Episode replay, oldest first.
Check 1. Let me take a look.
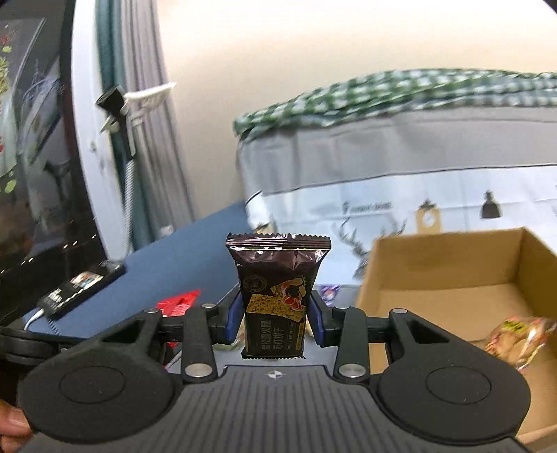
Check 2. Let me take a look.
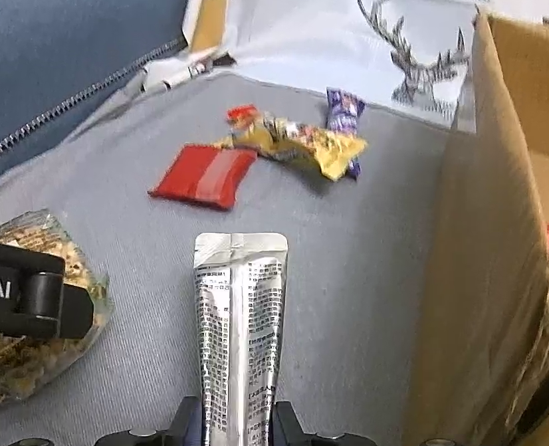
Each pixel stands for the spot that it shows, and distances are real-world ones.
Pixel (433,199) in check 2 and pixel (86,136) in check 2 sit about 27.9cm from each other.
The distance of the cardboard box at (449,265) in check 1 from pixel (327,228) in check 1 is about 35.1cm.
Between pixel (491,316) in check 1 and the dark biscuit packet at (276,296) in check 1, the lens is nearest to the dark biscuit packet at (276,296) in check 1.
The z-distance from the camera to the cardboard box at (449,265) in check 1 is 35.9cm.
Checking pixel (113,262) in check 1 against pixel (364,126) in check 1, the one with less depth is pixel (113,262) in check 1.
